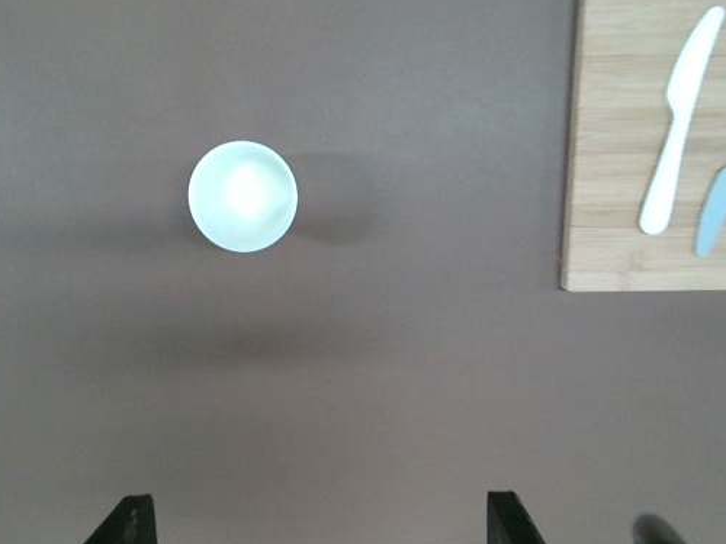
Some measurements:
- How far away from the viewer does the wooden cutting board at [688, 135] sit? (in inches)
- About 17.7 in.
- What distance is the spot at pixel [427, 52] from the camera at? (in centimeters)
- About 44.9 cm.
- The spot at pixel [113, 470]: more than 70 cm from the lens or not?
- No.
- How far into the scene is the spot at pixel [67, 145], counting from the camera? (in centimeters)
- About 46.2 cm.
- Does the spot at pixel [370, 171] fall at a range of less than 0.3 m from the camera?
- No.
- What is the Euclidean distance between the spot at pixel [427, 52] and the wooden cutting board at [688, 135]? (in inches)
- About 8.6 in.
